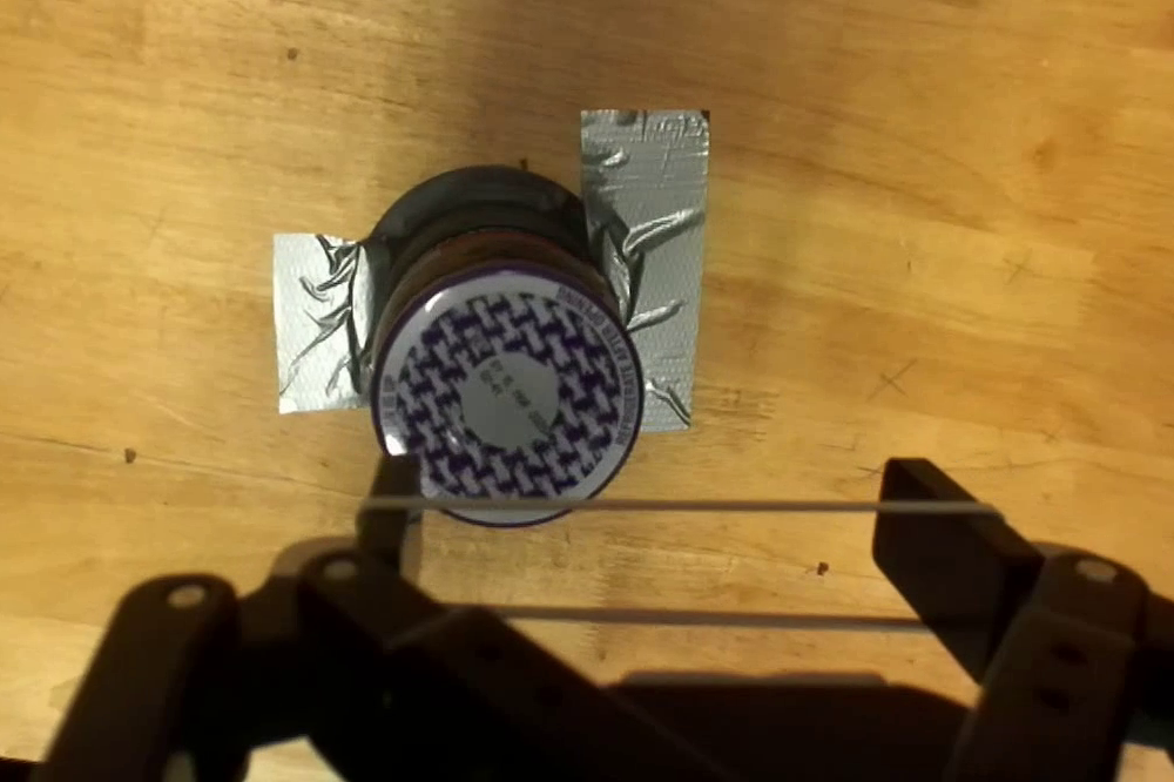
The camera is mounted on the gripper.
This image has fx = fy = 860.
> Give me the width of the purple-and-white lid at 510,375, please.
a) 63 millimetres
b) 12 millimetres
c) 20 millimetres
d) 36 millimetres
a) 63 millimetres
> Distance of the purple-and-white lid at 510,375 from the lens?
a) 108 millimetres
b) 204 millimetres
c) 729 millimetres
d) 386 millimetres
b) 204 millimetres
